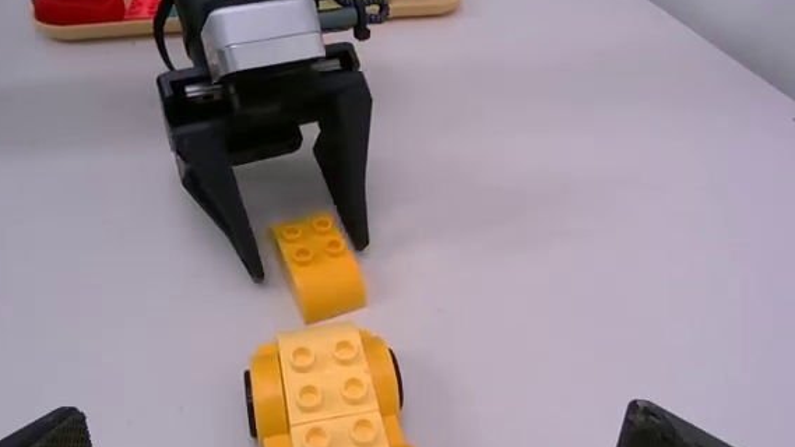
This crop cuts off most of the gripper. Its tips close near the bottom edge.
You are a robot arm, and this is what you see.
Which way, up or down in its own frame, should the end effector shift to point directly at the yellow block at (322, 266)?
down
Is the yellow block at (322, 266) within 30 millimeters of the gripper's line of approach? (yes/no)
no
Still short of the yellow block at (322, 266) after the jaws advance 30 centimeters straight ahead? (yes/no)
no
